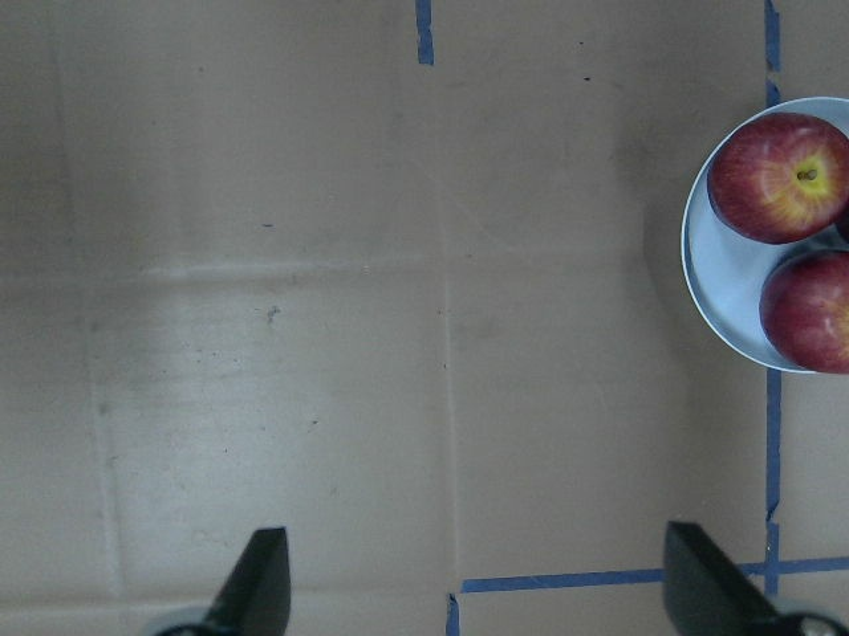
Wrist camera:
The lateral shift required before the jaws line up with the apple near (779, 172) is 190 millimetres right.
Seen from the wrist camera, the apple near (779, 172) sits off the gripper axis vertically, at 124 millimetres up.
